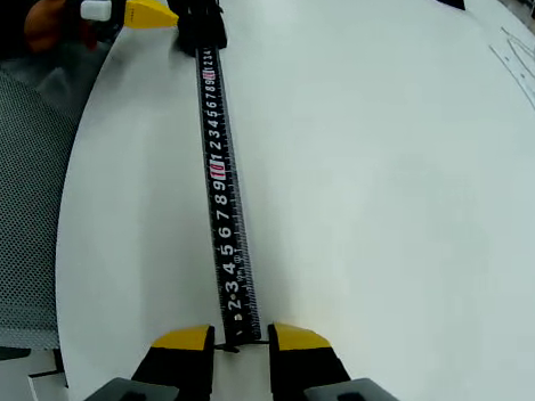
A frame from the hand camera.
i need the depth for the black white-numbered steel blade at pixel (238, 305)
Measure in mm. 122 millimetres
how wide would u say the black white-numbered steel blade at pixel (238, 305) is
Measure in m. 0.018 metres
